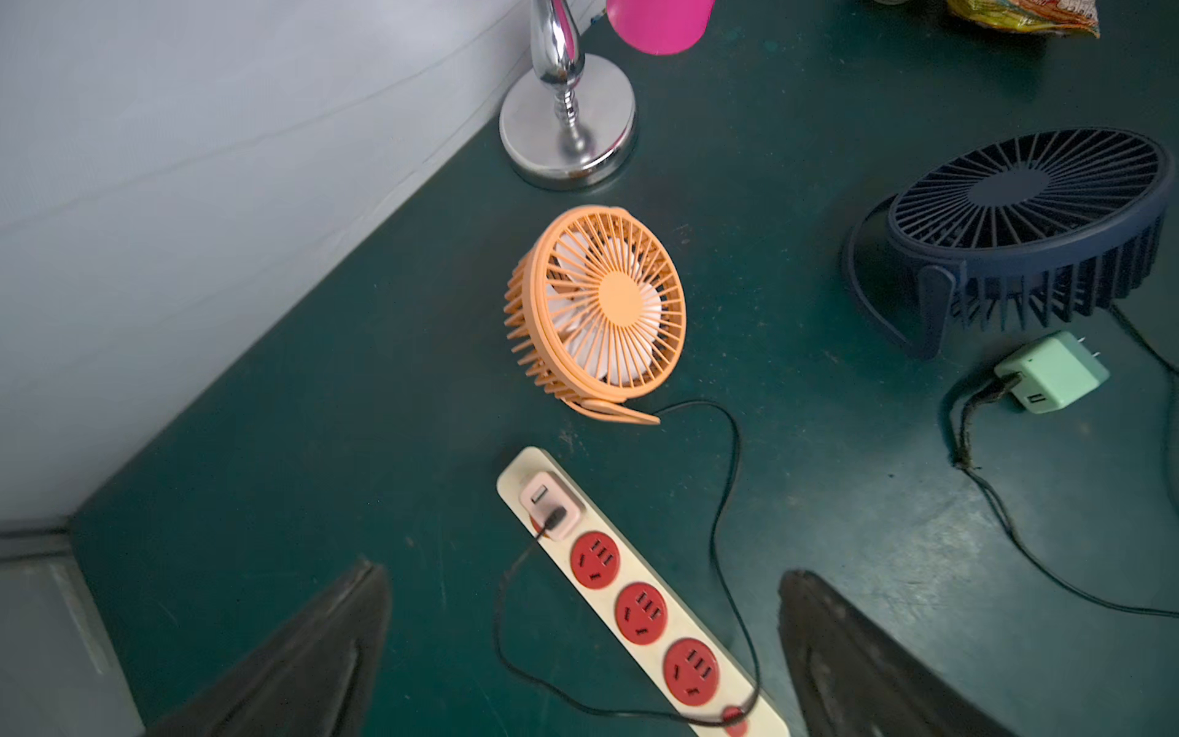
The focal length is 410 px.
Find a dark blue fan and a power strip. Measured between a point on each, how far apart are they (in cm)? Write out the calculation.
Dark blue fan: pixel (1025, 231), depth ≈ 24.3 cm
Power strip: pixel (669, 643), depth ≈ 27.9 cm
Gap in the image plane ≈ 32.3 cm
Depth gap = 27.9 - 24.3 = 3.6 cm
Straight-line distance = √(gap in the image plane² + depth gap²) = √(32.3² + 3.6²) = 32.5 cm
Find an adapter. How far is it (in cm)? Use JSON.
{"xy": [1062, 372], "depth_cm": 28.7}
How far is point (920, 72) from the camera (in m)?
0.394
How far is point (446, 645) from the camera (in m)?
0.325
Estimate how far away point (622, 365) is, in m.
0.278
